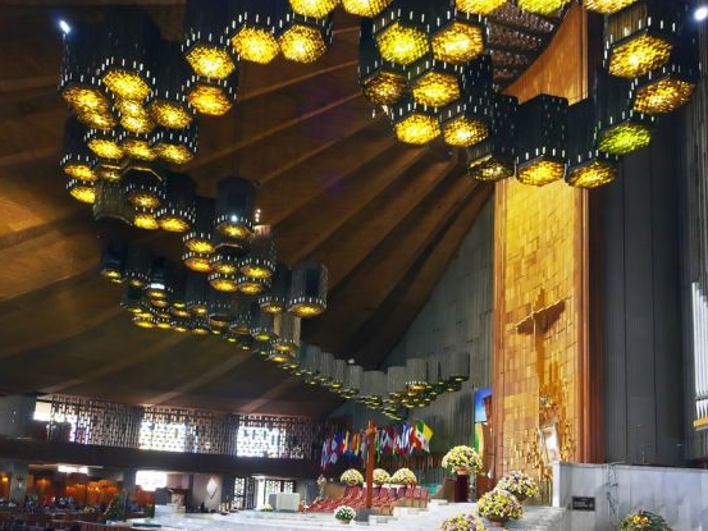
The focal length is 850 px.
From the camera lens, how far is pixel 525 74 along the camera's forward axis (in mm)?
19788

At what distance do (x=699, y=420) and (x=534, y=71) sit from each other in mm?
10423

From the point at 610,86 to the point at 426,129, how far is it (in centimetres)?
225

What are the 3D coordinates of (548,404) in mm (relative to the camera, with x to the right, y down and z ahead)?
(3835, 2749, 16807)

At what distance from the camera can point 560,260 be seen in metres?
17.0

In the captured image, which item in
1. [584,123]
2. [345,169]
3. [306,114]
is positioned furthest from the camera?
[345,169]

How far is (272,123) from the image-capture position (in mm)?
18114

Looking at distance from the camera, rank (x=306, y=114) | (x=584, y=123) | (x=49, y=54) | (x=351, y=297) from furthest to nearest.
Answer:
(x=351, y=297) → (x=306, y=114) → (x=49, y=54) → (x=584, y=123)

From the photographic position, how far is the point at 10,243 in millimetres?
20469

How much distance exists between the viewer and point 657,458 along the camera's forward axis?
48.6 ft

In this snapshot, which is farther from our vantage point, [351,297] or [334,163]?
[351,297]

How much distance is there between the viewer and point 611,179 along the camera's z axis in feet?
35.8

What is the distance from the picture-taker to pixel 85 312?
25877mm

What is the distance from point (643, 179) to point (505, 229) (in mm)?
5107

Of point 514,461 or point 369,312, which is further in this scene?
point 369,312

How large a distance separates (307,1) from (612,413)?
961 centimetres

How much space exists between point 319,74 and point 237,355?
18.3 m

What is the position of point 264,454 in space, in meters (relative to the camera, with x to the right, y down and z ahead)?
(-4.30, 9.08, 40.84)

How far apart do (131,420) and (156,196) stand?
25.1m

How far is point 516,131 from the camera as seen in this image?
35.5ft

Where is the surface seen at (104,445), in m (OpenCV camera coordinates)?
(-10.38, 7.51, 35.37)

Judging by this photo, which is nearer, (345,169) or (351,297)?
(345,169)

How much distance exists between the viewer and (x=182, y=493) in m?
41.4
